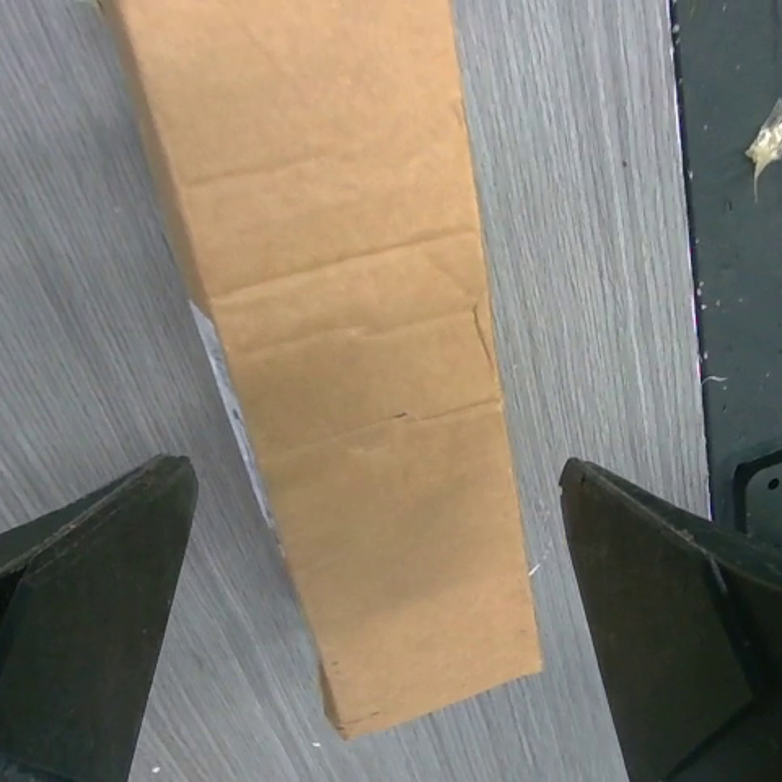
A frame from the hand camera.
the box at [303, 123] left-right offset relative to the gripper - 0.6 inches to the left
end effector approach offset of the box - 2.2 inches
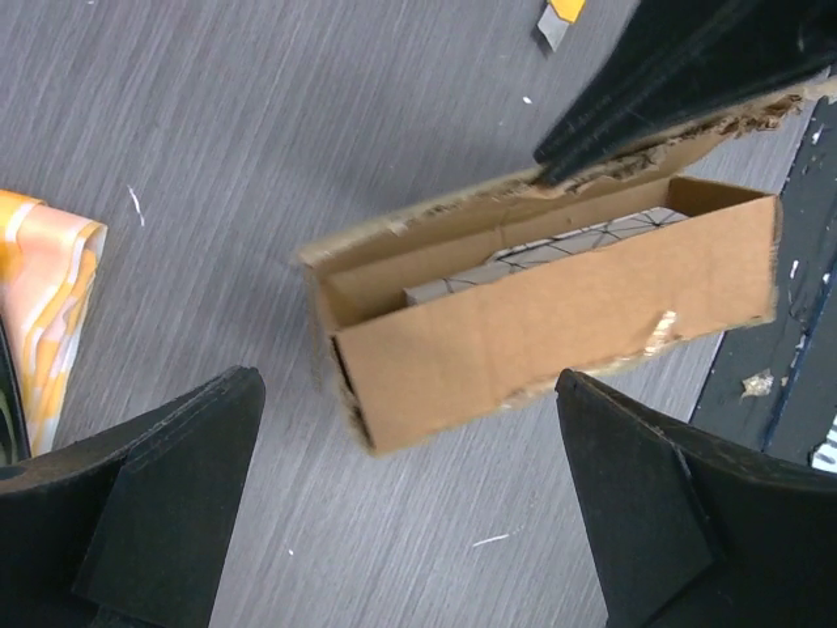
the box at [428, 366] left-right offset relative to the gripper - 0.3 inches to the right
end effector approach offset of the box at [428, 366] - 2.1 inches
